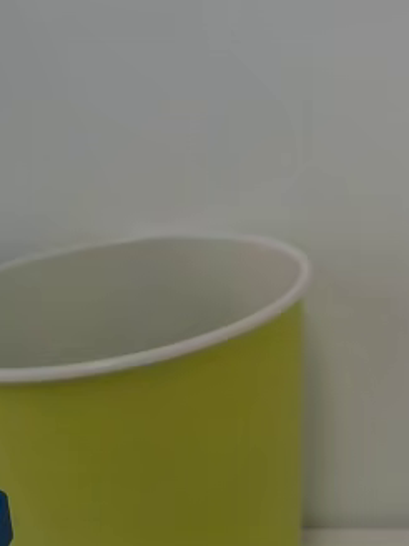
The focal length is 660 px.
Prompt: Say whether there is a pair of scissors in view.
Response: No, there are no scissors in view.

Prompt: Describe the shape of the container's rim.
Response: The rim is rounded, appearing as an oval from this angle.

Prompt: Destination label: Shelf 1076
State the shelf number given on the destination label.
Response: Shelf 1076

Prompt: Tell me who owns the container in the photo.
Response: Can't tell from the photo.

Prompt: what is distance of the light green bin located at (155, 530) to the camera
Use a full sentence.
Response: The distance between the lens and the light green bin located at (155, 530) is 28.1 centimeters.

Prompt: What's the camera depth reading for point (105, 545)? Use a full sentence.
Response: Point (105, 545) is at a depth of 28.3 centimeters.

